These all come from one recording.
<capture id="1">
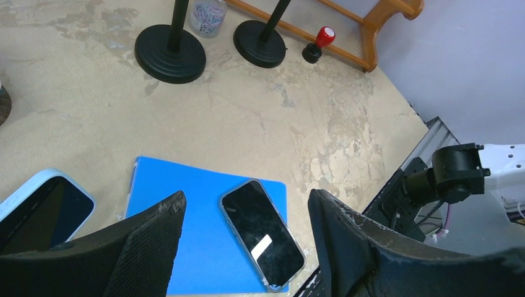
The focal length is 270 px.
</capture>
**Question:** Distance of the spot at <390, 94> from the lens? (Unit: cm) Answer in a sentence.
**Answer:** The depth is 68.4 centimeters.

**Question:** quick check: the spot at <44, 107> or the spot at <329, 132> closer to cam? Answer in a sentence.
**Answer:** The spot at <44, 107> is nearer.

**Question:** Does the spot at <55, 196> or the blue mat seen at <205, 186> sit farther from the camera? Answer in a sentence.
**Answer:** The blue mat seen at <205, 186> is more distant.

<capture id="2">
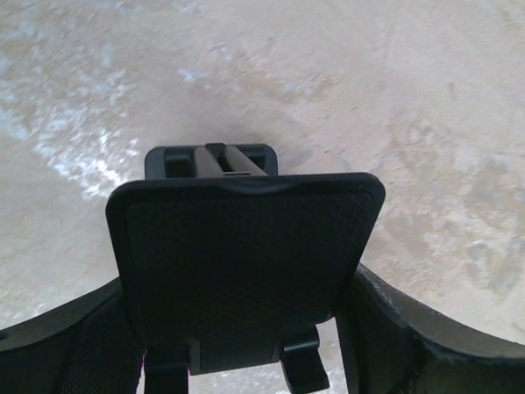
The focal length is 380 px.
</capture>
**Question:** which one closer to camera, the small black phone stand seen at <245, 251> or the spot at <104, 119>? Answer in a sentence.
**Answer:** The small black phone stand seen at <245, 251> is the nearer one.

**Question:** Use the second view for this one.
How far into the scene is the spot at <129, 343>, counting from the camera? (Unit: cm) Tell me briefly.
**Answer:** About 11.1 centimeters from the camera.

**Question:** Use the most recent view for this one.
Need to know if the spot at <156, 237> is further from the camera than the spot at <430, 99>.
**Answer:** no

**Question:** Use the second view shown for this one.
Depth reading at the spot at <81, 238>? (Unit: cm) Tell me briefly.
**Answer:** Roughly 19.8 centimeters.

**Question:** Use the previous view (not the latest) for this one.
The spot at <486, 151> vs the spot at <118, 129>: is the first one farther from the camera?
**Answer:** yes

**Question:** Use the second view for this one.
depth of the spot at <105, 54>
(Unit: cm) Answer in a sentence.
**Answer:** I'd estimate 19.7 centimeters.

